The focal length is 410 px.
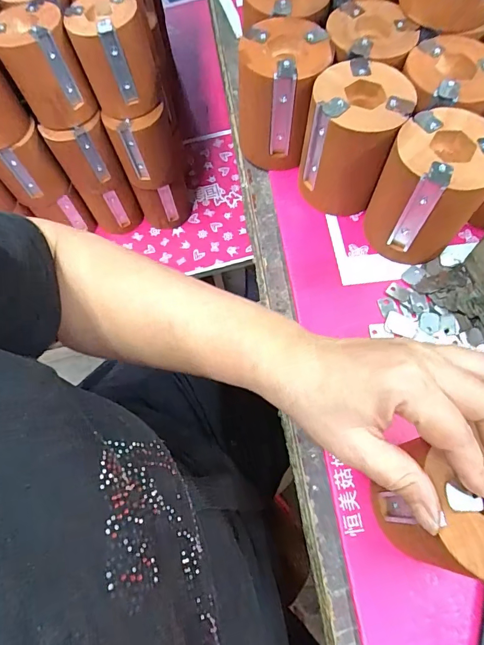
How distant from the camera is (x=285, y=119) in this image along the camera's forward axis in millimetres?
375

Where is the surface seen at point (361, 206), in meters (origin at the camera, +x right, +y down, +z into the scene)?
(0.111, -0.108, 0.384)

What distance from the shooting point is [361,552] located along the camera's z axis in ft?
0.935

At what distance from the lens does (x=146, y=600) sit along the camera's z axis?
0.445 feet

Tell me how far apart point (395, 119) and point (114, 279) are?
24.2 cm

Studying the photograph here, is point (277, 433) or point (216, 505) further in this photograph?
point (277, 433)

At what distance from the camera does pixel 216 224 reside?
0.687 metres

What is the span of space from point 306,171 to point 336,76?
0.079 m

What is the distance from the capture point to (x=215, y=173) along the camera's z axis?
2.424ft

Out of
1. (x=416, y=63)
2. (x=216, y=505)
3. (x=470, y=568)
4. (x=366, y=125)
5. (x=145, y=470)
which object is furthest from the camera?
(x=416, y=63)

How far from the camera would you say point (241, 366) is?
0.733 ft

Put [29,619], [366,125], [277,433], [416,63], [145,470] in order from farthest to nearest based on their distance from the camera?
[277,433] > [416,63] > [366,125] > [145,470] > [29,619]

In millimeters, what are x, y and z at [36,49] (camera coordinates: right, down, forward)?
(-212, -282, 427)

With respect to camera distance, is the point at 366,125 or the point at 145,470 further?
the point at 366,125

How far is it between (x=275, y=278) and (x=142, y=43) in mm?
331

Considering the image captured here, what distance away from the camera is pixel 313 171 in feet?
1.236

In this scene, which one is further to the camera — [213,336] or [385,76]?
[385,76]

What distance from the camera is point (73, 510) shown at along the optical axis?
127mm

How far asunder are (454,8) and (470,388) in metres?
0.336

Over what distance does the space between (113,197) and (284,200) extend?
316 millimetres

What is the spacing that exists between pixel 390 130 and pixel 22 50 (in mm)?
380

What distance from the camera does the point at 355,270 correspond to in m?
0.375

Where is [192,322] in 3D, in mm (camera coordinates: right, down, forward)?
(-29, 0, 239)
